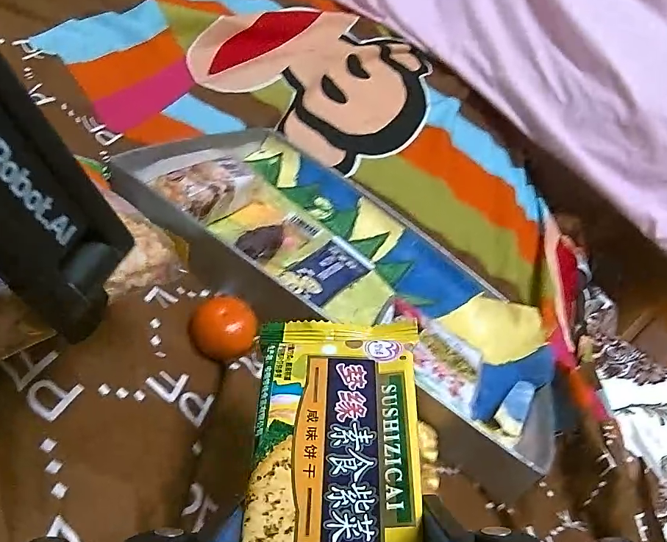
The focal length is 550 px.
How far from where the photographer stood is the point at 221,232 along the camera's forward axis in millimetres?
415

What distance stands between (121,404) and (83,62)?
341 millimetres

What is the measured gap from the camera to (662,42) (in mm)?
723

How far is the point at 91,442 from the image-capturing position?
19.2cm

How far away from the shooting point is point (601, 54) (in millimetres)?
746

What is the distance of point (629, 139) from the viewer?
0.745m

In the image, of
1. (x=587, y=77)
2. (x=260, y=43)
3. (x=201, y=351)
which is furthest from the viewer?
(x=587, y=77)

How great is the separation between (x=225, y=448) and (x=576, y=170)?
748 millimetres

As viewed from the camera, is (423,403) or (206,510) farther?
(423,403)

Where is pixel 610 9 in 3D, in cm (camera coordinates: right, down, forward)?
(44.5, -45.3, 75.1)

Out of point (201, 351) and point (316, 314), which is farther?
point (316, 314)

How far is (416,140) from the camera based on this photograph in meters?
0.700

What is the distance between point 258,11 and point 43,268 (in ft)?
2.313

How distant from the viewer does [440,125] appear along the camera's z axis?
736mm

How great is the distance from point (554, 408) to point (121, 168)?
0.402 m

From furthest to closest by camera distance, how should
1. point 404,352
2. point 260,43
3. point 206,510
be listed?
point 260,43, point 206,510, point 404,352

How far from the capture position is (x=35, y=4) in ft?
1.296

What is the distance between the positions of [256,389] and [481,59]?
72.8 centimetres

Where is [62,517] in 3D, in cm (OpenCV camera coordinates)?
(-9.3, 8.0, 15.6)

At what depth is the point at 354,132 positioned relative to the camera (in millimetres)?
666

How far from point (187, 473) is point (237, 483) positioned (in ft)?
0.071

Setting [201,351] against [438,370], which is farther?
[438,370]

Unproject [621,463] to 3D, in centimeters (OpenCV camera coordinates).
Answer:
(22.8, 14.2, 36.8)
